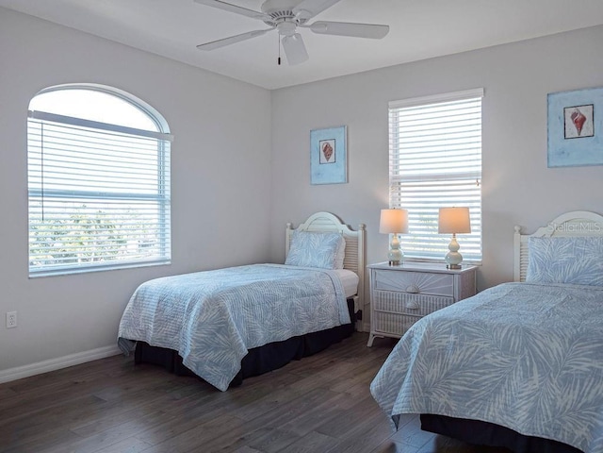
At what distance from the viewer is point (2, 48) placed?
3439mm

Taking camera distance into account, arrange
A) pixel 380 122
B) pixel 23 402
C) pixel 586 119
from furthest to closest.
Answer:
pixel 380 122 → pixel 586 119 → pixel 23 402

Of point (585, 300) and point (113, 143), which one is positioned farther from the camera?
point (113, 143)

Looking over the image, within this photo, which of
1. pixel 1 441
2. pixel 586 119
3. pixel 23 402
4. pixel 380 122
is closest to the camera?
pixel 1 441

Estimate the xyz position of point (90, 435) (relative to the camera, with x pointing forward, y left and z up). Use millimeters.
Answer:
(2617, 1107, -1097)

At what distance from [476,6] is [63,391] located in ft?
12.4

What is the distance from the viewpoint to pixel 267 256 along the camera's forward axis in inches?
225

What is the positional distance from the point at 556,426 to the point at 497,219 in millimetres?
2379

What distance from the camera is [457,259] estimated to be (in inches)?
162

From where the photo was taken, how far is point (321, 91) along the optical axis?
17.3 ft

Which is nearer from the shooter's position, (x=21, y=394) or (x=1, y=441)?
(x=1, y=441)

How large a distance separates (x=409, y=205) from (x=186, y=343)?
8.00 ft

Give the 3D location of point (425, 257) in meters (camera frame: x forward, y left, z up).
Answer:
(4.59, -1.14, -0.28)

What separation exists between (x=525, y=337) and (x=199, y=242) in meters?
3.32

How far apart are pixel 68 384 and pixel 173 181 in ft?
6.47

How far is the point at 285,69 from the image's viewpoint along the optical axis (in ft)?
16.1

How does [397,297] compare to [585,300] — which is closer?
[585,300]

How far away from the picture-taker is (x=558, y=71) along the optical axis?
393cm

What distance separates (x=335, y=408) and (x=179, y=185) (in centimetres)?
261

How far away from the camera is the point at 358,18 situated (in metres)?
3.61

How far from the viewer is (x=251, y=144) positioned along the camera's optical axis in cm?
546

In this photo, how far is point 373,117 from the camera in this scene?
4.90 metres

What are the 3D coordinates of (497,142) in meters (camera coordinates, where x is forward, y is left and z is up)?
(4.20, -1.66, 0.71)
